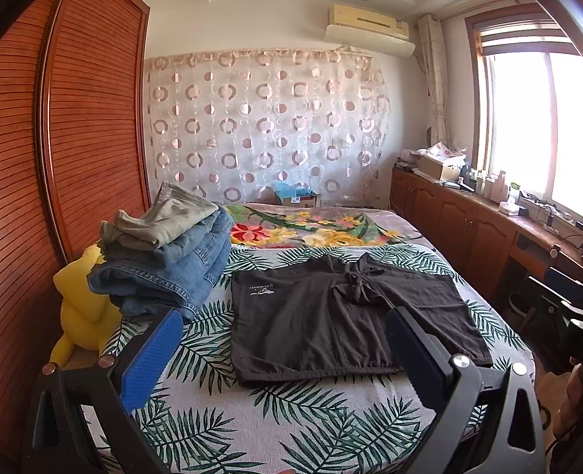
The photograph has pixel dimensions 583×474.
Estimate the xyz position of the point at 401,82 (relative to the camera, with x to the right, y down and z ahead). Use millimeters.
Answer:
(1043, -1457, 1778)

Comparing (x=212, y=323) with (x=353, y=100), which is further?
(x=353, y=100)

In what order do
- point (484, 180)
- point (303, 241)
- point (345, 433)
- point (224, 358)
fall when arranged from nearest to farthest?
point (345, 433)
point (224, 358)
point (303, 241)
point (484, 180)

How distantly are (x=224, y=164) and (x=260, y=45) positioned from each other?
1.12 metres

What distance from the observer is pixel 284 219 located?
1.37 metres

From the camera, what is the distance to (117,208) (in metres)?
0.84

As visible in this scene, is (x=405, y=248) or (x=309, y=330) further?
(x=405, y=248)

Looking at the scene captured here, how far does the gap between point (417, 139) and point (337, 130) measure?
847mm

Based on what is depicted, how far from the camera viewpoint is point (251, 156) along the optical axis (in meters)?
1.94

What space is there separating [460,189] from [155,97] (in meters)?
2.54

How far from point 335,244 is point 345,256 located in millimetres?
624

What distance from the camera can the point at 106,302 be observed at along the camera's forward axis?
0.41 m

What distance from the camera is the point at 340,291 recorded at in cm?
37.8

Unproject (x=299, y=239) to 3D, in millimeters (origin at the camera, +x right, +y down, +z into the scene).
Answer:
(37, 10, 1162)

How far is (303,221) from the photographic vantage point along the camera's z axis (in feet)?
4.45

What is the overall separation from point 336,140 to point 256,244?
4.403ft

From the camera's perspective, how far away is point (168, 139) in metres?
1.76

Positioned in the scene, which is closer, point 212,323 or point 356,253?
point 212,323

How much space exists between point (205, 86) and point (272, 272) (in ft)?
6.22

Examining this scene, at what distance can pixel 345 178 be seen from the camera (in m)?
2.10

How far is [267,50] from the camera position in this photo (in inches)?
62.38

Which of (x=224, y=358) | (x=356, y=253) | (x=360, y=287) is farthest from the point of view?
(x=356, y=253)

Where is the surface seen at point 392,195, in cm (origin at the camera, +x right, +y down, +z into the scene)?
(96.7, -40.3, 216.0)
